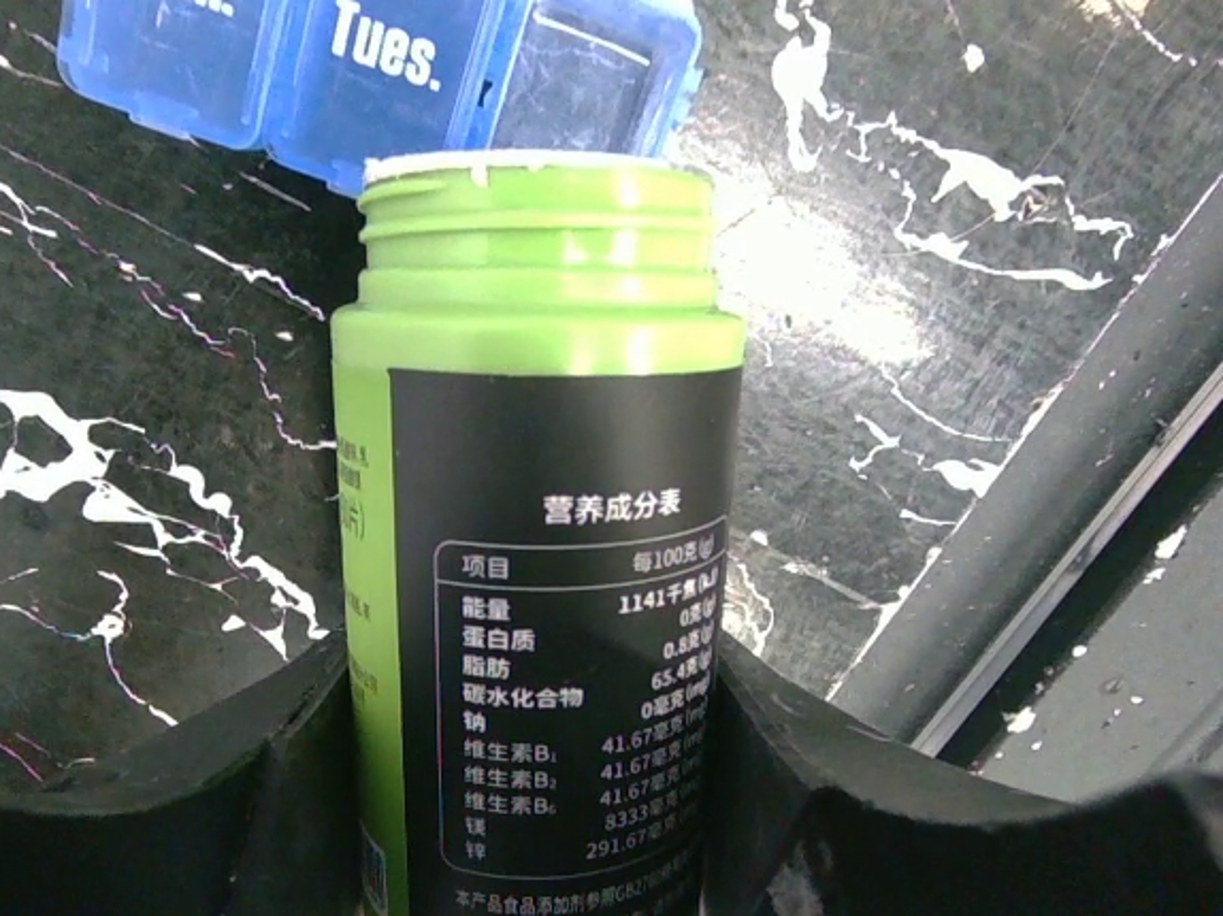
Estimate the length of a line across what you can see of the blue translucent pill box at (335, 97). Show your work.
Actual span ≈ 8.7 cm
Edge pixels: (92, 97), (691, 97)
Span in pixels = 691 − 92 = 599 px
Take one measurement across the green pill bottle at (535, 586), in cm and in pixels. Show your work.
Actual span ≈ 4.5 cm
Edge pixels: (346, 586), (723, 586)
Span in pixels = 723 − 346 = 377 px
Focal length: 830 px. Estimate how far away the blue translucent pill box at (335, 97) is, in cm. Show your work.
Distance = focal length × actual span ÷ span in pixels = 830 × 8.7 ÷ 599 = 12.1 cm
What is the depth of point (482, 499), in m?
0.084
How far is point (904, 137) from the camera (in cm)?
14.4
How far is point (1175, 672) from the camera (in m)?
0.189
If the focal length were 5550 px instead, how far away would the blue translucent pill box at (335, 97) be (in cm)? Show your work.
Distance = focal length × actual span ÷ span in pixels = 5550 × 8.7 ÷ 599 = 80.6 cm
